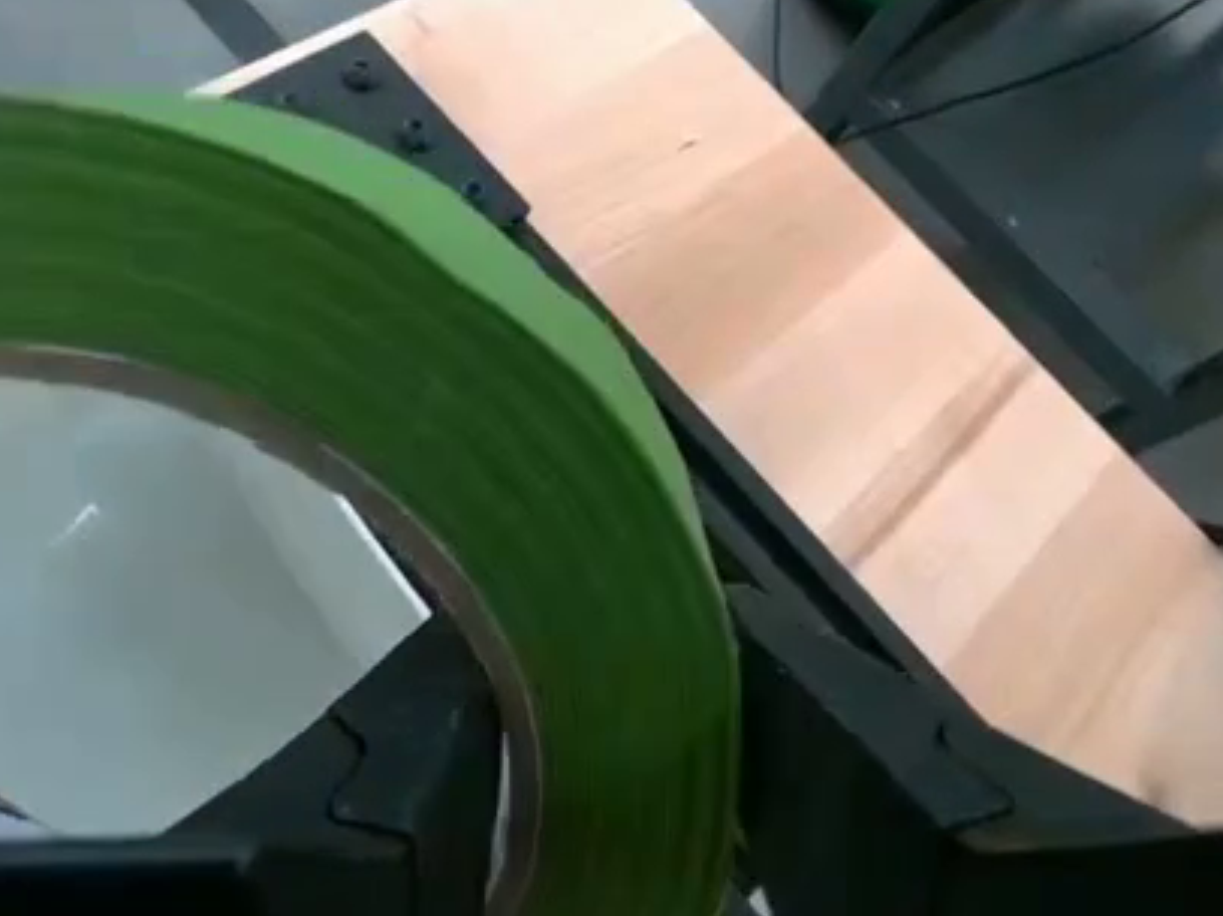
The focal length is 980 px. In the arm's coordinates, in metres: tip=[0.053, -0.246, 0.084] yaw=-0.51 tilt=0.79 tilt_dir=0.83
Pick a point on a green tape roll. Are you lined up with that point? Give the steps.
Green tape roll: pixel (149, 305)
Spot straight below the gripper: (620, 621)
Offset right in the image ~ -0.048 m
Offset up in the image ~ 0.013 m
Image right, in the arm's axes = (cos(yaw), sin(yaw)) = (cos(-0.51), sin(-0.51)) = (0.873, -0.488)
Image up, in the arm's axes = (-sin(yaw), cos(yaw)) = (0.488, 0.873)
Move = offset right * image right + offset up * image up = -0.048 * (0.873, -0.488) + 0.013 * (0.488, 0.873) = (-0.036, 0.035) m
Goal = tip + move = (0.053, -0.246) + (-0.036, 0.035) = (0.017, -0.211) m
Length of the move = sqrt((-0.036)**2 + 0.035**2) = 0.050 m
Lined up (within 0.02 m)? 0.050 >= 0.02, so no
